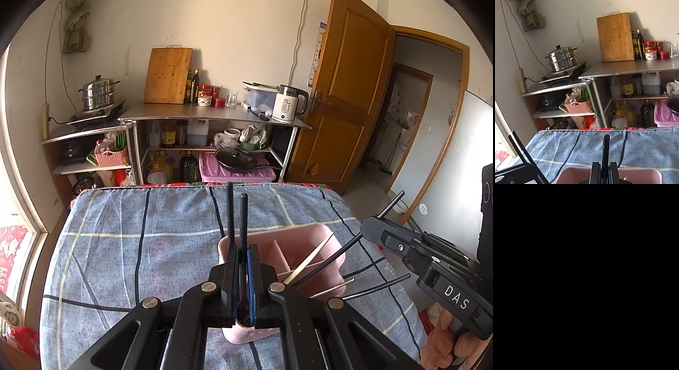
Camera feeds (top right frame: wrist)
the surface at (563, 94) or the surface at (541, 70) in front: The surface at (563, 94).
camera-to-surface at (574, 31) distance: 1.6 m.
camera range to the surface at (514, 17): 1.5 m.
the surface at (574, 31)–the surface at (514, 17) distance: 0.6 m.
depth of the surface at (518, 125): 1.5 m.
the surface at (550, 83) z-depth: 1.4 m.
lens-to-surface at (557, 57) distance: 1.4 m.
